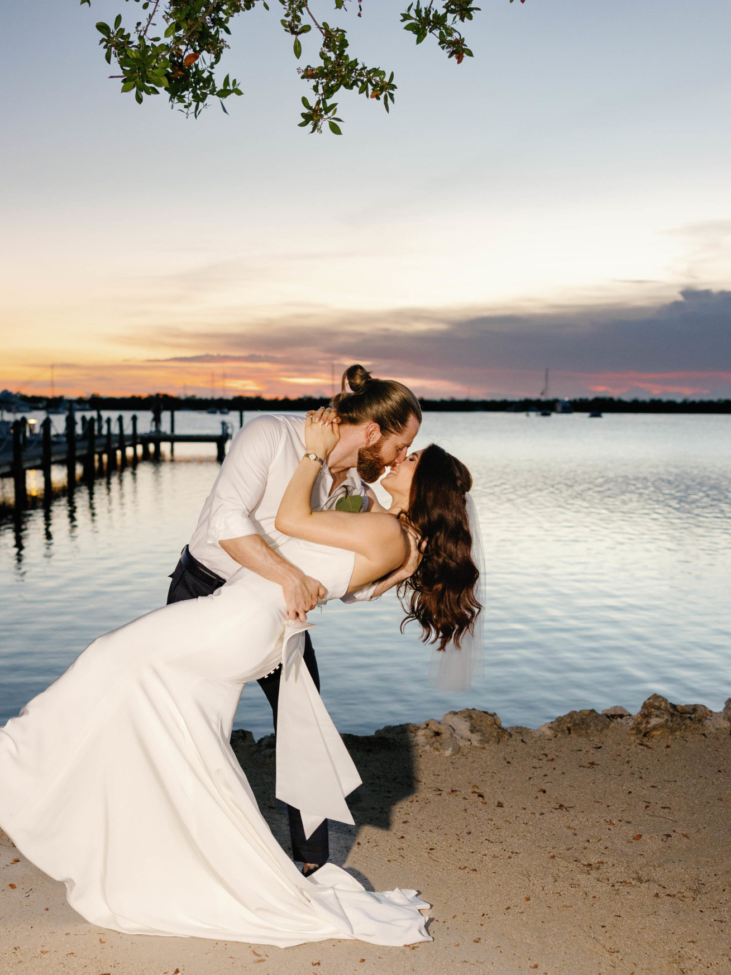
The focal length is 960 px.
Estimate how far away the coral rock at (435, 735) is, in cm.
620.7
